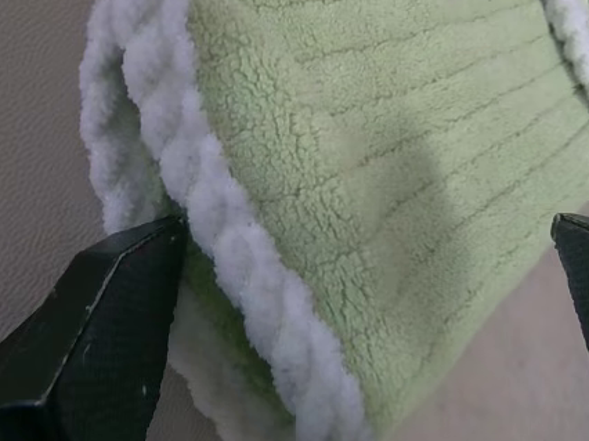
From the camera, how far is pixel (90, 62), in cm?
9

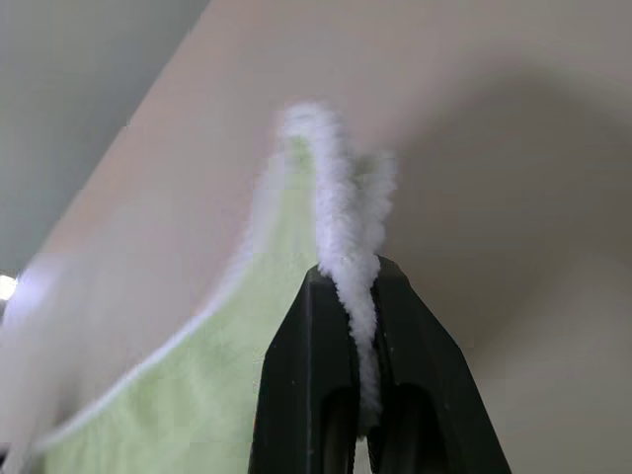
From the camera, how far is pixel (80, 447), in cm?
31

